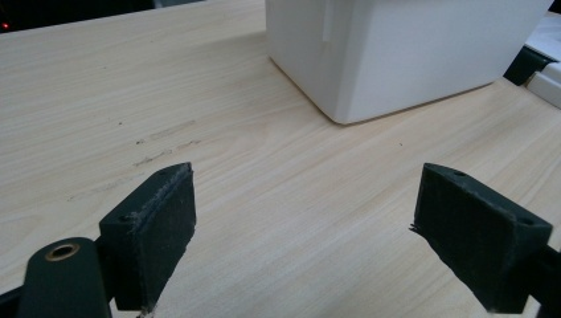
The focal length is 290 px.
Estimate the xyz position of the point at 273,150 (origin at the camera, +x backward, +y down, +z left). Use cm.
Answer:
(-23.4, -0.7, 0.6)

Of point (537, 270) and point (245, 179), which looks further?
point (245, 179)

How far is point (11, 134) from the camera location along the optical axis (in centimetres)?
24.1

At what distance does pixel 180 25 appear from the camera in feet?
1.338

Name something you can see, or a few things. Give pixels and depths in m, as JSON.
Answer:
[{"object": "bin", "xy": [409, 53], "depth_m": 0.219}]

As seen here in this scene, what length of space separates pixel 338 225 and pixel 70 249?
15.0 centimetres

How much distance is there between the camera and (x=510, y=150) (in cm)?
23.8

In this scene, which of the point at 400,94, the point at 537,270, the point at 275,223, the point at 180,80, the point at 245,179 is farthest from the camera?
the point at 180,80

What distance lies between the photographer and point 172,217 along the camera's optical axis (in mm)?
83

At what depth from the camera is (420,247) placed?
177mm

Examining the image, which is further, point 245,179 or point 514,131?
point 514,131

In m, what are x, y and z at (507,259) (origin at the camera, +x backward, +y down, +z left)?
(-0.067, 0.023, -0.053)

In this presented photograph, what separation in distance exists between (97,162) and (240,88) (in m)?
0.146

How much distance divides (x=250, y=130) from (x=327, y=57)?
87 mm

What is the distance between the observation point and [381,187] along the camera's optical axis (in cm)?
20.9

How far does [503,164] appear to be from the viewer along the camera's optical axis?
22.7cm

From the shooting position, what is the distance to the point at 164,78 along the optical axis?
30.7cm

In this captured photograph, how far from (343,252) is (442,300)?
0.188 feet
